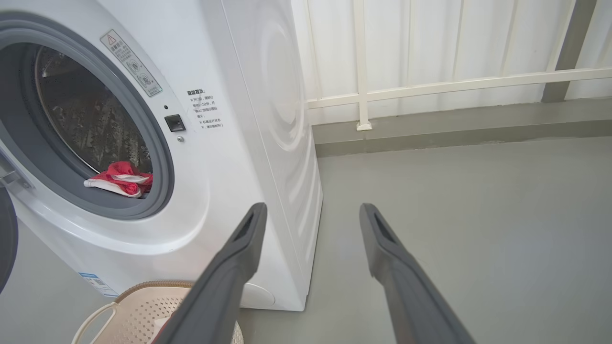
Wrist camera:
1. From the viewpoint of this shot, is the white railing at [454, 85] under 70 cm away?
nope
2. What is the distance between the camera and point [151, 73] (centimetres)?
Looks like 27.6 cm.
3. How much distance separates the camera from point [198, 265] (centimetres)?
Close to 45.3 cm.
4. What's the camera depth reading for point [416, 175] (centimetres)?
Roughly 84.2 cm.
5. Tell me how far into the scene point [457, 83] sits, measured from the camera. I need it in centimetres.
Close to 92.6 cm.
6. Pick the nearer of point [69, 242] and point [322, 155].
Point [69, 242], I think.
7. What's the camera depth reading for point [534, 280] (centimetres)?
I'd say 46.6 cm.
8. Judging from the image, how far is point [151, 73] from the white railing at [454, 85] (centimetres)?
It comes to 104.6 cm.
